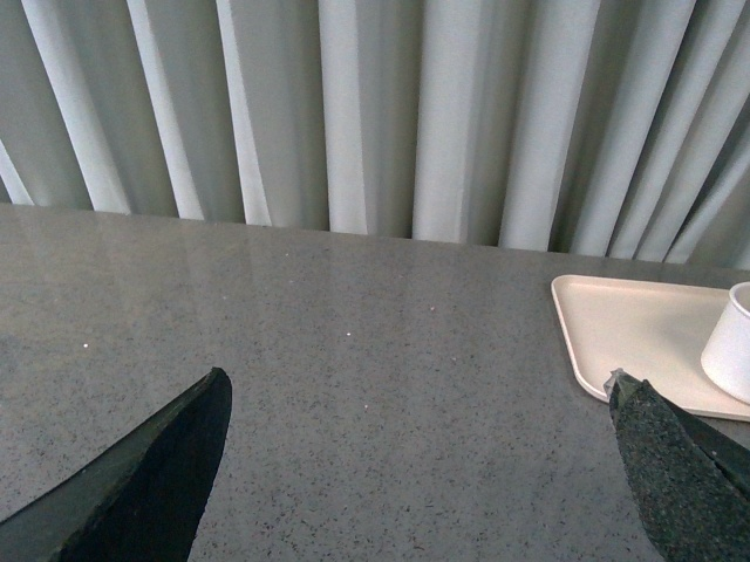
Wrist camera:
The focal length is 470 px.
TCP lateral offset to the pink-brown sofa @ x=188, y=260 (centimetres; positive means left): No pink-brown sofa in this image.
